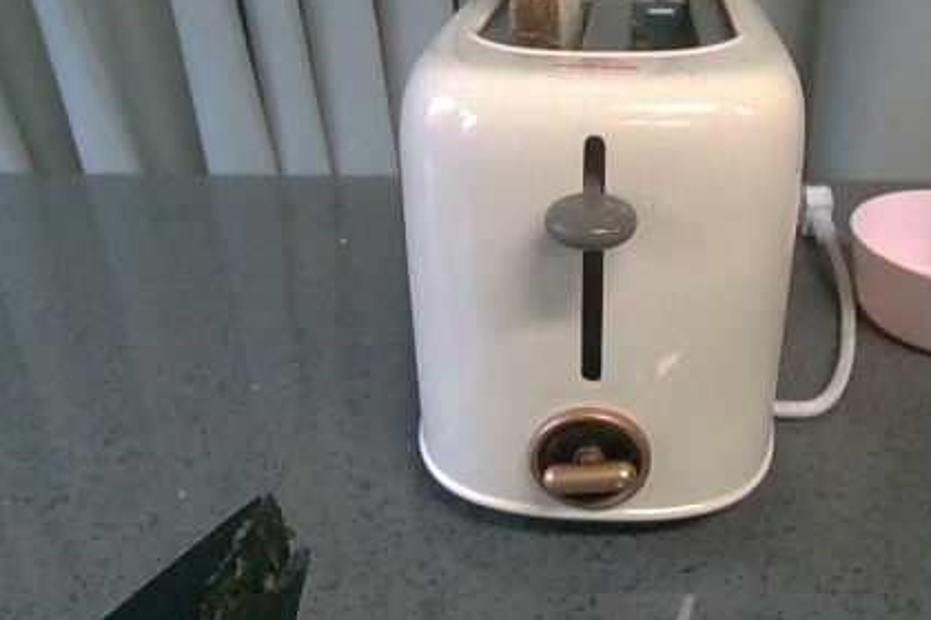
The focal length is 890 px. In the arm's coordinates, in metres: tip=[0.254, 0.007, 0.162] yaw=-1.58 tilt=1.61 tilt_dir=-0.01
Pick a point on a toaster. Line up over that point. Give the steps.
Toaster: pixel (599, 244)
Going straight down, the gripper lands: below the picture
Error right in the picture ≈ 0.001 m
Error up in the picture ≈ 0.126 m
Picture right, in the arm's axes = (cos(yaw), sin(yaw)) = (cos(-1.58), sin(-1.58)) = (-0.009, -1.000)
Picture up, in the arm's axes = (-sin(yaw), cos(yaw)) = (1.000, -0.009)
Move = error right × picture right + error up × picture up = 0.001 × (-0.009, -1.000) + 0.126 × (1.000, -0.009) = (0.126, -0.002) m
New position = tip + move = (0.254, 0.007) + (0.126, -0.002) = (0.380, 0.005) m
Distance to move = √(0.126² + (-0.002)²) = 0.126 m
Lined up already (within 0.02 m)? 0.126 ≥ 0.02, so no
